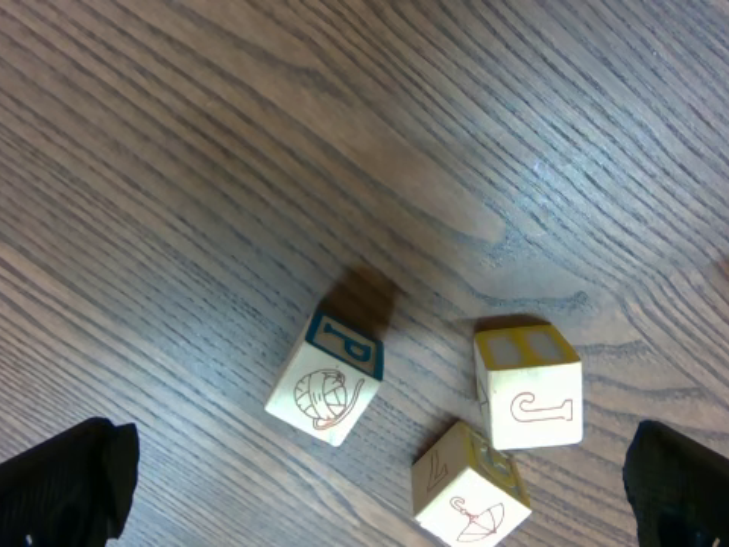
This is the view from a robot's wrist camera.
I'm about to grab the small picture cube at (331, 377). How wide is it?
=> It's about 0.031 meters across.
